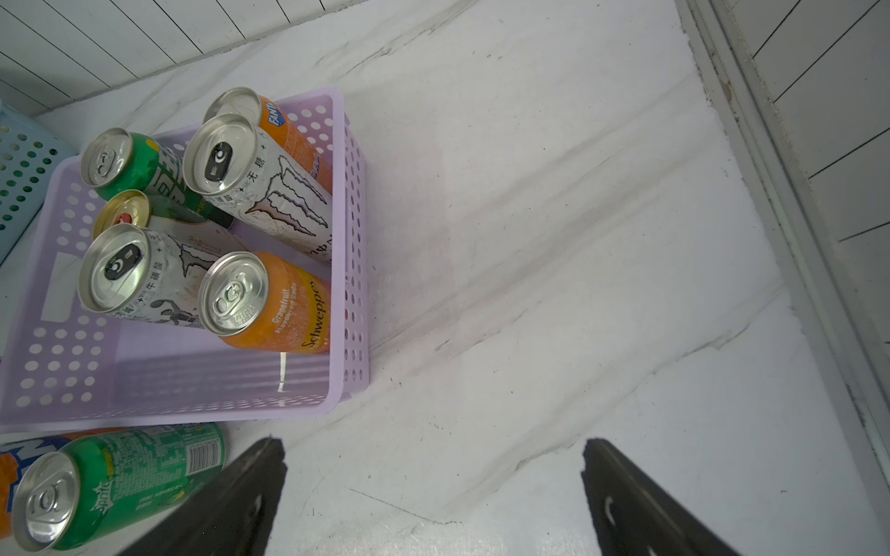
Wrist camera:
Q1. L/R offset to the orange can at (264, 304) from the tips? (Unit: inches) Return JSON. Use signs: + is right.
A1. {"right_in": -4.3}

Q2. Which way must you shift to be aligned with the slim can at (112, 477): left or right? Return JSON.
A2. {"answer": "left"}

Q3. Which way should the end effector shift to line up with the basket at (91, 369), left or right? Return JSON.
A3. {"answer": "left"}

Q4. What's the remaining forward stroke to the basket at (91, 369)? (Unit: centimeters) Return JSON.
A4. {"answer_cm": 19.3}

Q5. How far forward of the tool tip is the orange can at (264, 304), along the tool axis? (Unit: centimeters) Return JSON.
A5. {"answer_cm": 10.9}

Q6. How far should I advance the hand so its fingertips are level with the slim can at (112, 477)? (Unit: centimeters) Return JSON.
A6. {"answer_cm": 6.9}

